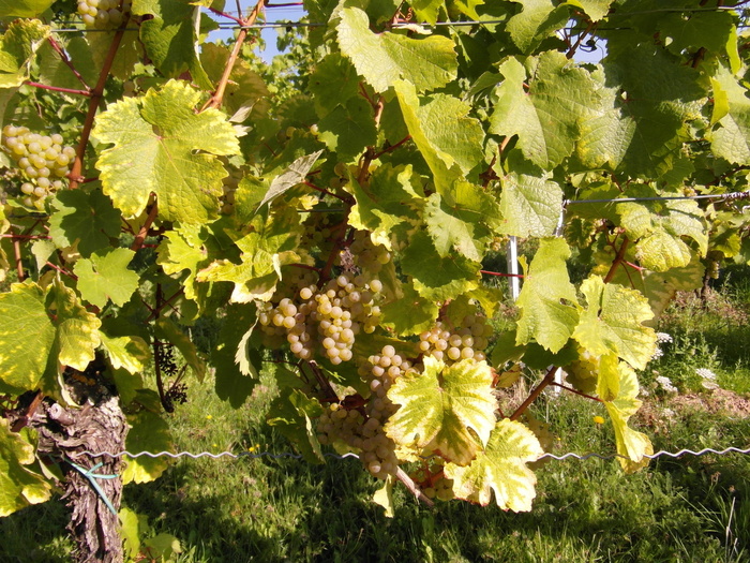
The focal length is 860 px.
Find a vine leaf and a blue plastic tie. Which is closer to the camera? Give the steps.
Vine leaf: pixel (165, 153), depth ≈ 75.2 cm
Blue plastic tie: pixel (94, 483), depth ≈ 93.3 cm
Compare the depths: 75.2 < 93.3
Answer: vine leaf
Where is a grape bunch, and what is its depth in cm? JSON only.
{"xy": [369, 416], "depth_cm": 85.0}
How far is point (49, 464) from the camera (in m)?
0.91
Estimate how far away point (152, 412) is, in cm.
102.5
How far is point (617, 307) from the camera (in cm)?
84.2
